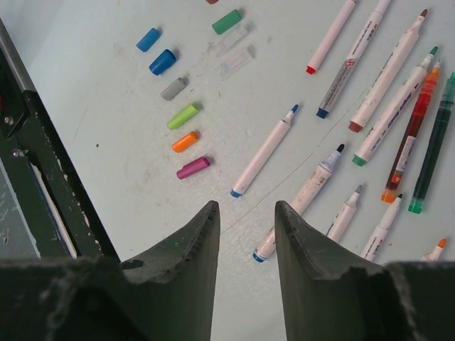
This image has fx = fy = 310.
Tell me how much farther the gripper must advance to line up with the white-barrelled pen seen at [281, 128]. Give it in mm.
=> 139 mm.
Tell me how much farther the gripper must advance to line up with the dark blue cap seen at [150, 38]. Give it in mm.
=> 280 mm.
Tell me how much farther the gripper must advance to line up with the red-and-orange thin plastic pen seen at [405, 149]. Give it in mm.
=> 91 mm.
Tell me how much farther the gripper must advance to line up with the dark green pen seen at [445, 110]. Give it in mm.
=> 109 mm.
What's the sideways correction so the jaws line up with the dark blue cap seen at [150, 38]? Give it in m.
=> Left: 0.12 m.
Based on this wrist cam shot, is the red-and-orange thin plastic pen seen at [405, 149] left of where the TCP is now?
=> No.
